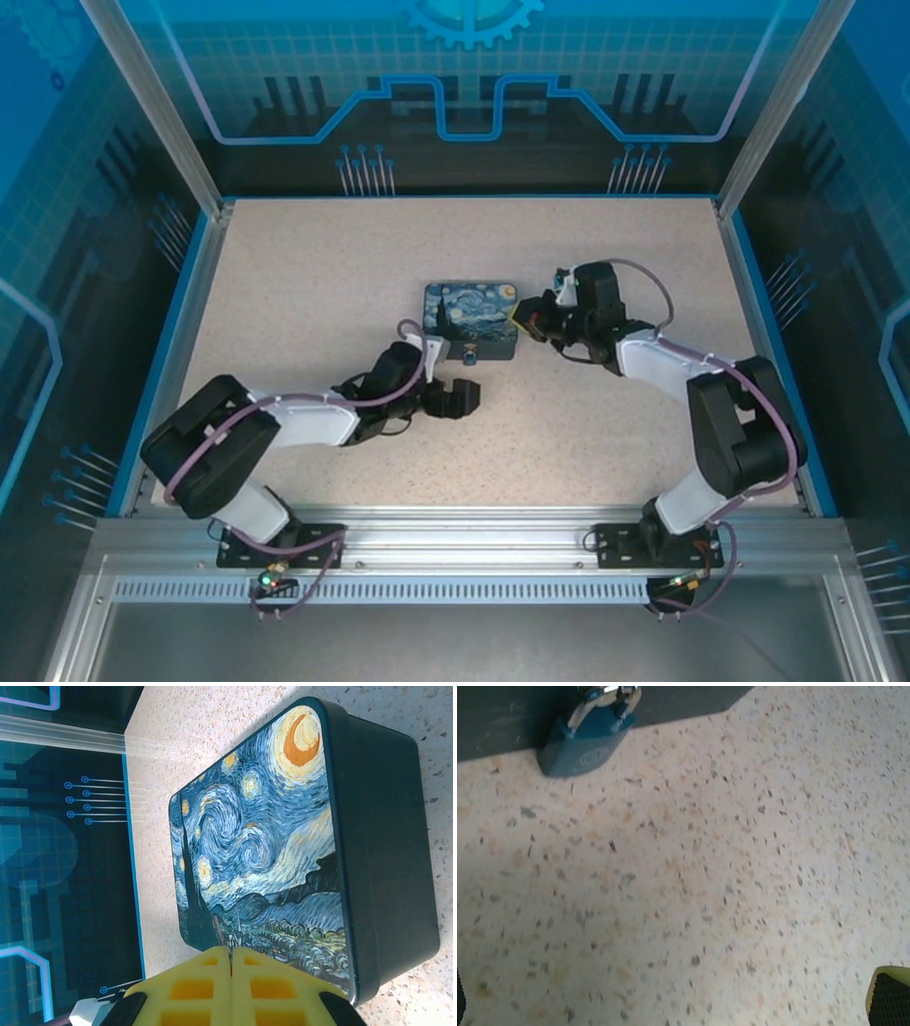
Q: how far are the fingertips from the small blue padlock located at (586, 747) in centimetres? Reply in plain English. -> It's 7.0 cm.
